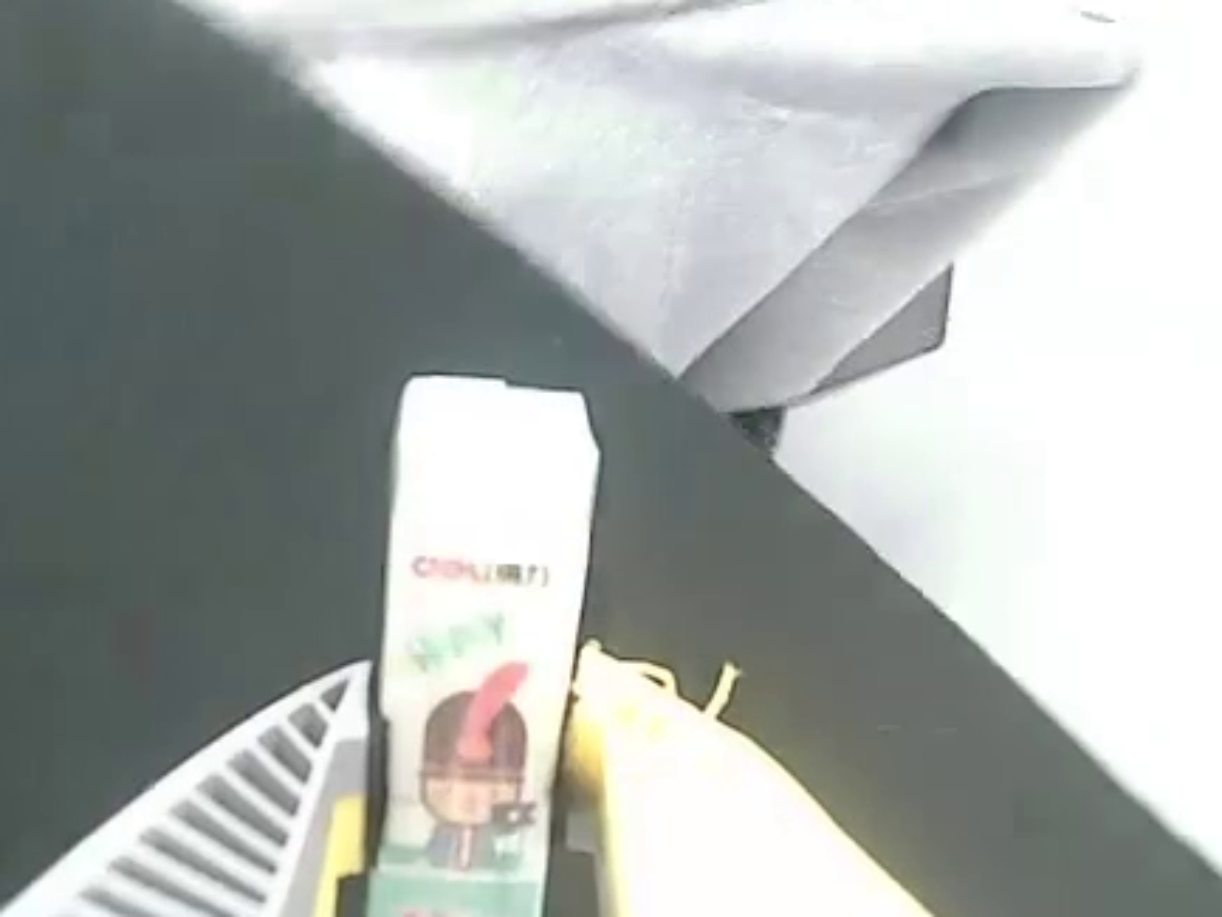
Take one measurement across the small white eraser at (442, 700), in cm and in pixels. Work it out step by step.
Actual span ≈ 1.7 cm
Edges: (372, 694), (566, 712)
Span in the image = sqrt((566 - 372)^2 + (712 - 694)^2) = 195 px
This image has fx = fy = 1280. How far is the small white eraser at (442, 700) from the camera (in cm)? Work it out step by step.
Depth = focal length * actual span / span in the image = 1280 * 1.7 / 195 = 11.2 cm
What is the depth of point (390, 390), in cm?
40.3
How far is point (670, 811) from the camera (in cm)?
10.0
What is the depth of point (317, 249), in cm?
39.9
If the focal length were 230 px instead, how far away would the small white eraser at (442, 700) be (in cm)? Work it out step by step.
Depth = focal length * actual span / span in the image = 230 * 1.7 / 195 = 2.0 cm
